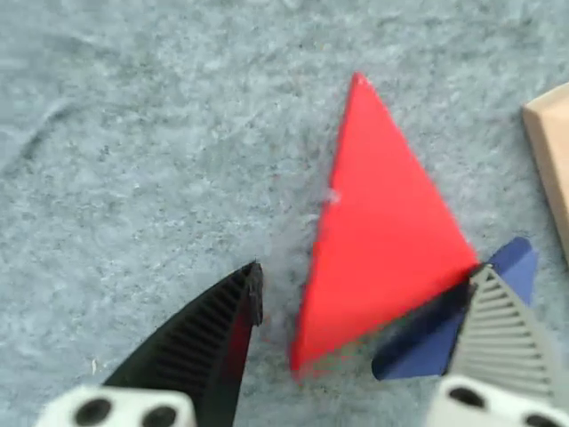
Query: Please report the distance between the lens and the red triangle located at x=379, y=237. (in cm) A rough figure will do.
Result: 11 cm
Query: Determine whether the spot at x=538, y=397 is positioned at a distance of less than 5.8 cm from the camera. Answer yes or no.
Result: No
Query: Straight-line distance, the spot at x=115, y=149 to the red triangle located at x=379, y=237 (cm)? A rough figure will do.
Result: 8 cm
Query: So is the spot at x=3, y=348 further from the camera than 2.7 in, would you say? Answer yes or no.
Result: Yes
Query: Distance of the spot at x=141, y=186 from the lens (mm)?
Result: 111 mm
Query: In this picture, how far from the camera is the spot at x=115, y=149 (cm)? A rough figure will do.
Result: 11 cm
